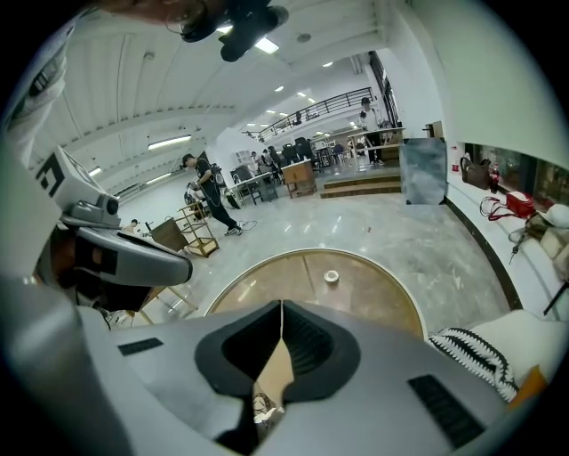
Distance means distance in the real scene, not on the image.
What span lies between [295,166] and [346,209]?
5.109 ft

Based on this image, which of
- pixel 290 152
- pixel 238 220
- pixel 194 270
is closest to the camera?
pixel 194 270

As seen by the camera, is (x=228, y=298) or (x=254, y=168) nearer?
(x=228, y=298)

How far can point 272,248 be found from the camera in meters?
1.514

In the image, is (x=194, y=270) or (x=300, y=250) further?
(x=194, y=270)

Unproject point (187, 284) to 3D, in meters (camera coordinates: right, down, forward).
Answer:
(-1.178, 0.629, 1.357)

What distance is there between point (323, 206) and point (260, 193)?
2.343 metres

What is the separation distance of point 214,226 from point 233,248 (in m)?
1.890

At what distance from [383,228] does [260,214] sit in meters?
2.313

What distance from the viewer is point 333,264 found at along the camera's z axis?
18.41 inches

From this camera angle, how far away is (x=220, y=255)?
1.769m

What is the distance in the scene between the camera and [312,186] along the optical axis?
294.7 centimetres

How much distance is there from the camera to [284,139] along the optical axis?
4590 millimetres

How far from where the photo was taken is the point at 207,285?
1.248 meters

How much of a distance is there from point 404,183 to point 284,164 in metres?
3.196

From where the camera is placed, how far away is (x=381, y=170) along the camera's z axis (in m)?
2.127

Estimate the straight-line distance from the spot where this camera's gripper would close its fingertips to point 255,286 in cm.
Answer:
45.6

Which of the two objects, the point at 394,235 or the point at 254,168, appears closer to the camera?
the point at 394,235

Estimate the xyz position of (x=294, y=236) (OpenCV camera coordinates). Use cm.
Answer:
(11.7, 4.8, 157.8)

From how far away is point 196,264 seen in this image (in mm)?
1733

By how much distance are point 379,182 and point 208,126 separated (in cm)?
453.4

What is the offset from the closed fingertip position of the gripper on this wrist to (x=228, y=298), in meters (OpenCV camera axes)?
(-0.205, 0.195, 0.345)

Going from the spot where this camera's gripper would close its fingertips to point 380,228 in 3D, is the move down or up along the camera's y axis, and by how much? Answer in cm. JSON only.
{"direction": "up", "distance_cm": 9.2}

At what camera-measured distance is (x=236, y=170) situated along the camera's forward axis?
4119 mm

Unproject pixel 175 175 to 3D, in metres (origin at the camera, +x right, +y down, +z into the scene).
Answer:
(-3.995, -2.069, 3.917)

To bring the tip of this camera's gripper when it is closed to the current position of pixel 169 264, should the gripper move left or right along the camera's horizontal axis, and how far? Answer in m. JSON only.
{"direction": "left", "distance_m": 0.094}

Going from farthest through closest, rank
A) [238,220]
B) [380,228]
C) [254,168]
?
[254,168] > [238,220] > [380,228]
